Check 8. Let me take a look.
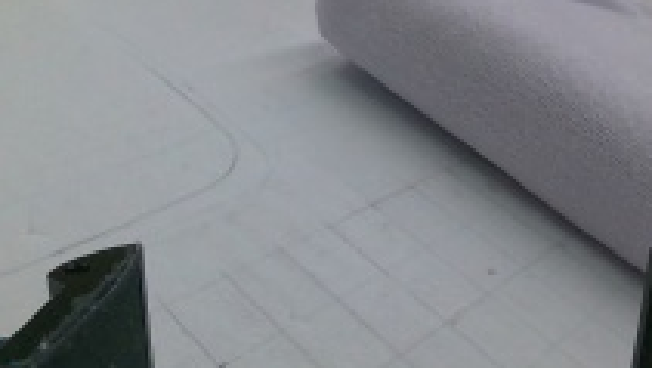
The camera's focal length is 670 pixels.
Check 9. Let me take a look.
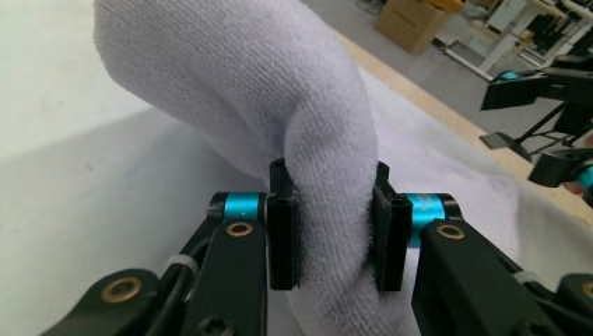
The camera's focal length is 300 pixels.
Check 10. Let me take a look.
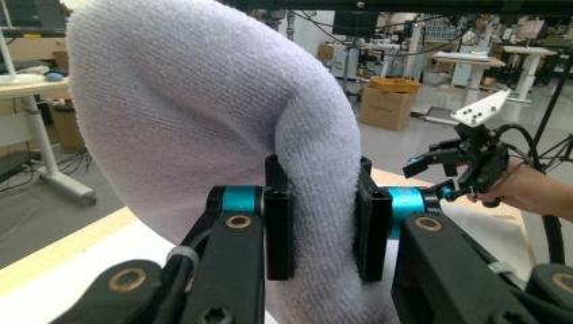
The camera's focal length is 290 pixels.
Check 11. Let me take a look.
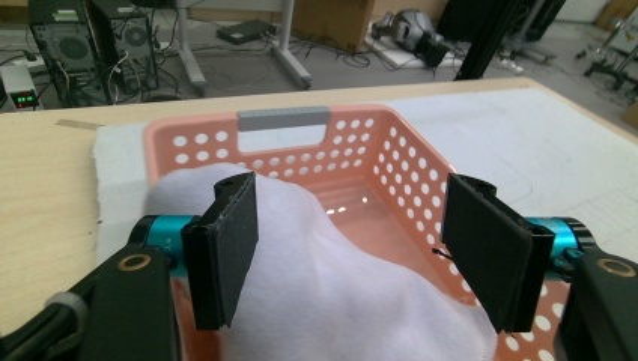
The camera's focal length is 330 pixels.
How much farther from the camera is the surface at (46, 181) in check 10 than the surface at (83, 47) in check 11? 16.6 in
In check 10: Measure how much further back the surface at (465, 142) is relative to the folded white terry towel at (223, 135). About 13.2 in
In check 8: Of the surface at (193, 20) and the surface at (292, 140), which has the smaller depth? The surface at (292, 140)
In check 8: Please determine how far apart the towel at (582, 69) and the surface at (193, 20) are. About 6.7 in
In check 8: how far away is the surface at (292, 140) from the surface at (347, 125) About 1.0 in
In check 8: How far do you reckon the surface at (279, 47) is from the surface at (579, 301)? About 6.6 in
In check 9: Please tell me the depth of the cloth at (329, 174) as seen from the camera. About 3.3 in
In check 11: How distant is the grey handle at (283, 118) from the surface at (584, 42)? About 202.5 in
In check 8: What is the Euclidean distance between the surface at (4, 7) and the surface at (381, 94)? About 6.4 in
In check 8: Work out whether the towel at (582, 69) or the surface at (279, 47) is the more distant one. The surface at (279, 47)
